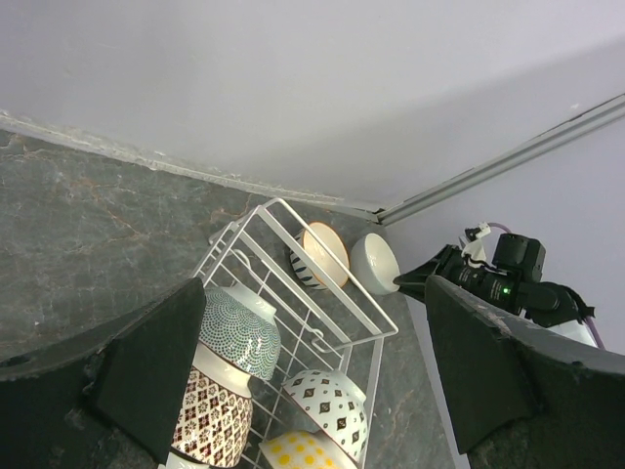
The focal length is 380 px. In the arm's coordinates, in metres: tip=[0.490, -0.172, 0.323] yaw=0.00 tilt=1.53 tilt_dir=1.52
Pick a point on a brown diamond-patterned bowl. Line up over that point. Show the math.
Brown diamond-patterned bowl: at (213, 424)
Going straight down, the gripper lands at: (54, 405)
Error right in the image ≈ 0.074 m
Error up in the image ≈ -0.023 m
Image right, in the arm's axes = (cos(yaw), sin(yaw)) = (cos(0.00), sin(0.00)) = (1.000, 0.000)
Image up, in the arm's axes = (-sin(yaw), cos(yaw)) = (0.000, 1.000)
Move = error right · image right + error up · image up = 0.074 · (1.000, 0.000) + (-0.023) · (0.000, 1.000) = (0.074, -0.023) m
Target = tip + move = (0.490, -0.172) + (0.074, -0.023) = (0.564, -0.195) m
Length of the move = √(0.074² + (-0.023)²) = 0.077 m
Lined up to begin with (within 0.02 m)? 0.077 ≥ 0.02, so no
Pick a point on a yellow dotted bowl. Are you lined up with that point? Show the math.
Yellow dotted bowl: at (296, 449)
Going straight down, the gripper lands at: (54, 405)
Error right in the image ≈ 0.183 m
Error up in the image ≈ -0.029 m
Image right, in the arm's axes = (cos(yaw), sin(yaw)) = (cos(0.00), sin(0.00)) = (1.000, 0.000)
Image up, in the arm's axes = (-sin(yaw), cos(yaw)) = (0.000, 1.000)
Move = error right · image right + error up · image up = 0.183 · (1.000, 0.000) + (-0.029) · (0.000, 1.000) = (0.183, -0.029) m
Target = tip + move = (0.490, -0.172) + (0.183, -0.029) = (0.673, -0.201) m
Length of the move = √(0.183² + (-0.029)²) = 0.185 m
Lined up (within 0.02 m)? 0.185 ≥ 0.02, so no
